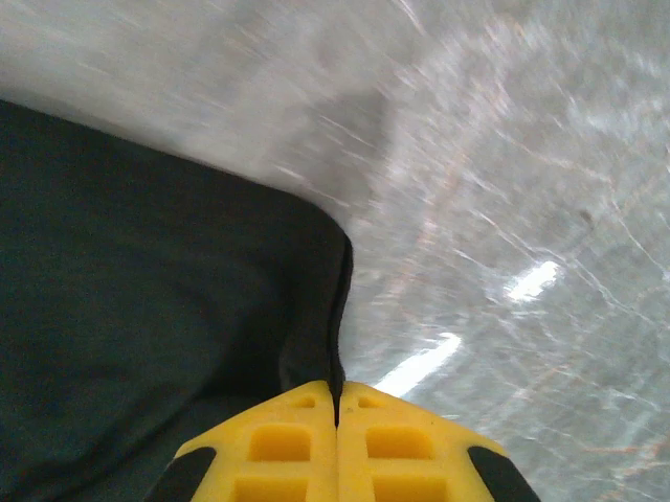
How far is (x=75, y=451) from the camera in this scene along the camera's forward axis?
6.57 inches

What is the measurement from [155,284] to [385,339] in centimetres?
8.8

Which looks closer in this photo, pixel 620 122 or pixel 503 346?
pixel 620 122

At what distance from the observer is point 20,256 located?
0.146 metres

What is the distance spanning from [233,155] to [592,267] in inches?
5.22

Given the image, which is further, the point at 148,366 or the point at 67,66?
the point at 148,366

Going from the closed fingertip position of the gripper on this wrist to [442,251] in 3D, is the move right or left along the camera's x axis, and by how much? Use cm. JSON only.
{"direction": "right", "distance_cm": 3.6}

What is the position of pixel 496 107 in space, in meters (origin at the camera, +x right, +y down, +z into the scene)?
(0.051, -0.046, 0.132)

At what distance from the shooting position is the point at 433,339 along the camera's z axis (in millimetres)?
156

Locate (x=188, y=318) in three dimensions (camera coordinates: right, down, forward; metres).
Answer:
(-0.056, 0.027, 0.153)

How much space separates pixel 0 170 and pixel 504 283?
0.179 metres

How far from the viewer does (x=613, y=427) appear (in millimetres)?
164

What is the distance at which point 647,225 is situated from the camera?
14.1 cm

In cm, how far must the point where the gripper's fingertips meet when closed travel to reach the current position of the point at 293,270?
6.4

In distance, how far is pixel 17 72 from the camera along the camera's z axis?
133 millimetres

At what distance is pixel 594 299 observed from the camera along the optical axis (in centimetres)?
14.9

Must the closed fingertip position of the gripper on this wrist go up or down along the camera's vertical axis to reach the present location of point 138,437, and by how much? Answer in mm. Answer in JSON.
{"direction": "down", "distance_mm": 43}

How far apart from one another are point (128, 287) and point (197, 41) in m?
0.089

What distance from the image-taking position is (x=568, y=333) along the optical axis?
153 millimetres

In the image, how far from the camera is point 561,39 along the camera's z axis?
0.413 feet

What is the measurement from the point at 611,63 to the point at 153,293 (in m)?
0.173

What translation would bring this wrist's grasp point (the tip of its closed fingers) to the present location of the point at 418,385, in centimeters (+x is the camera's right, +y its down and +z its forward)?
(3.1, 1.9, 6.8)

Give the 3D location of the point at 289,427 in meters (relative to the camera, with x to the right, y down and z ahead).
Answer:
(-0.009, 0.031, 0.070)
